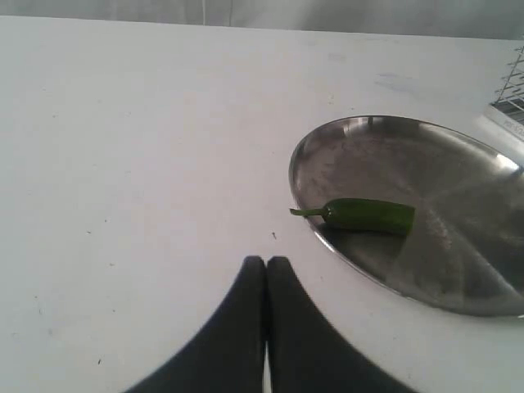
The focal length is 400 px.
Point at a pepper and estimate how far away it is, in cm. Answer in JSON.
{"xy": [345, 213], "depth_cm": 32.1}
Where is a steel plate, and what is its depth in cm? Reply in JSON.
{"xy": [459, 264], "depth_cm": 31.8}
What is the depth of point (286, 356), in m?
0.069
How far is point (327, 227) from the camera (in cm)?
32.9
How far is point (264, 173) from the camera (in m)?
0.380
